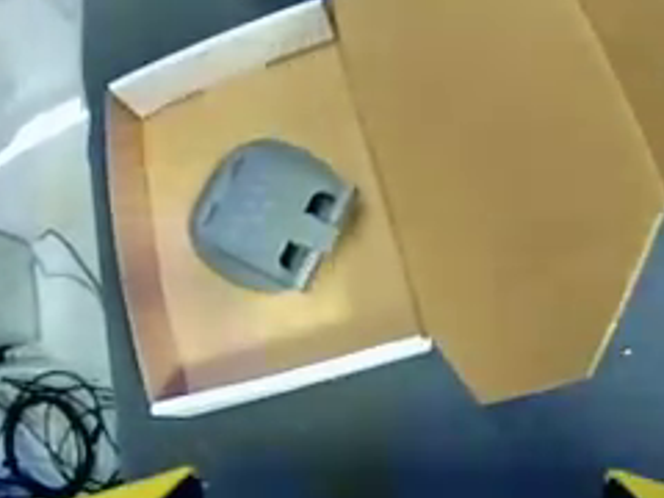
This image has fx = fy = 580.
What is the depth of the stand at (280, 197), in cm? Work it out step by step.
Physical size ~ 8.5 cm
Edge pixels: (226, 279), (310, 152)
Apparent size = sqrt((310 - 226)**2 + (279 - 152)**2) = 152 px
Distance from the camera = focal length * physical size / apparent size = 580 * 8.5 / 152 = 32.4 cm
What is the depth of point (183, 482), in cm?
9.6
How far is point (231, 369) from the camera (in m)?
0.305
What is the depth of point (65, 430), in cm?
96.8
